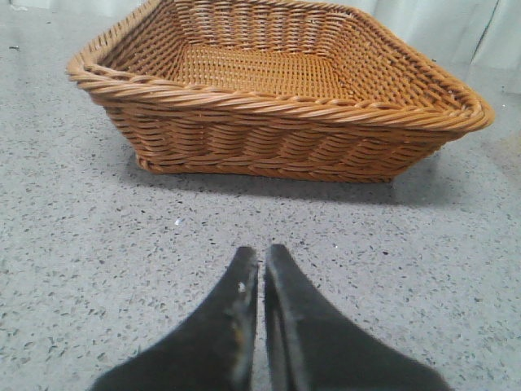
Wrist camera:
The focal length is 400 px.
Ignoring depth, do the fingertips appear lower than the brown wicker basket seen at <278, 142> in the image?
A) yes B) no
A) yes

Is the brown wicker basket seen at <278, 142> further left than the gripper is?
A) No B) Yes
A) No

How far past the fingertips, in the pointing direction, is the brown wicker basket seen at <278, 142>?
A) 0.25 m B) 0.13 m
B) 0.13 m

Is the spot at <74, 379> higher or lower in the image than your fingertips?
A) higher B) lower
B) lower

